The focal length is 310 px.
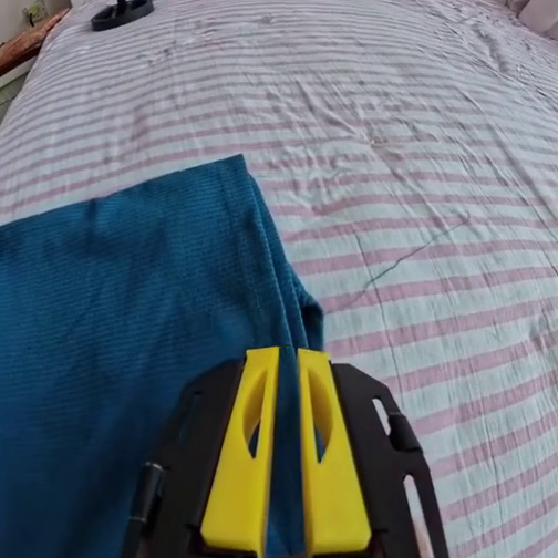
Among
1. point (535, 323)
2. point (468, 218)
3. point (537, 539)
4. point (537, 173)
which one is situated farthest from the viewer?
point (537, 173)

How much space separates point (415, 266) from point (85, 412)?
32.4 centimetres

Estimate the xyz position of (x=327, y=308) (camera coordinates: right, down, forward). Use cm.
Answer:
(4.1, 2.4, 26.3)

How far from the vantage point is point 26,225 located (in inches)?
11.60

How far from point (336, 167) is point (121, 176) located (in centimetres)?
26.3

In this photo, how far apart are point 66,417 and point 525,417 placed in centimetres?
41.3

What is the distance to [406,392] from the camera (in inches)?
9.02

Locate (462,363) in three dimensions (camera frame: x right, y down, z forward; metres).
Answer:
(0.165, 0.068, 0.242)

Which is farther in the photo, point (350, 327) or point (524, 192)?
point (524, 192)

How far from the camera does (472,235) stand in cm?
31.4

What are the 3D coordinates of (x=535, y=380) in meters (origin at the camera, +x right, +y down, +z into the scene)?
(0.255, 0.084, 0.232)

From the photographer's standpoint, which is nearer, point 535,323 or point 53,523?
point 53,523

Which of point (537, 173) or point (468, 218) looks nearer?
point (468, 218)

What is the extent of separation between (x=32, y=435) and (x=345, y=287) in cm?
30.9

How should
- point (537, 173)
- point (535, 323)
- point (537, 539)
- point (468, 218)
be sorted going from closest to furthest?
point (537, 539)
point (535, 323)
point (468, 218)
point (537, 173)

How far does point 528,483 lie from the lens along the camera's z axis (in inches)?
7.21

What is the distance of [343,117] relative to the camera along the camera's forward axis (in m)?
0.42

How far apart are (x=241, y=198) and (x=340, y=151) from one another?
6.25 inches

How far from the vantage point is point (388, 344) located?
24.9 cm

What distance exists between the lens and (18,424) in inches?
7.80

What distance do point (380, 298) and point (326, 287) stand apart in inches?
1.95

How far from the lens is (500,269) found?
29.3 centimetres

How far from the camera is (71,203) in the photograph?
351mm
